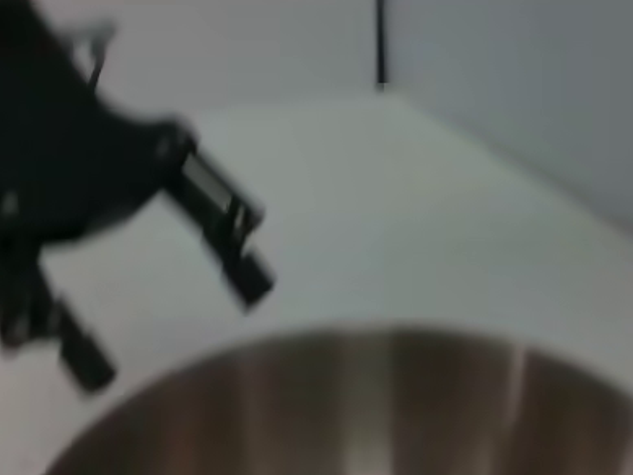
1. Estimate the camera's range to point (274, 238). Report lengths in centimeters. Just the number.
70.7
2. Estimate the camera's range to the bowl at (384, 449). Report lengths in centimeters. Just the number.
40.8
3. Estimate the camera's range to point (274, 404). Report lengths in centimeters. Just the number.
40.6
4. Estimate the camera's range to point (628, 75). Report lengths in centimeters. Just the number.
65.2
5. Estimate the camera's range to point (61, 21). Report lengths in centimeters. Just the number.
88.5
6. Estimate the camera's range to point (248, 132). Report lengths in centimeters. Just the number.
92.7
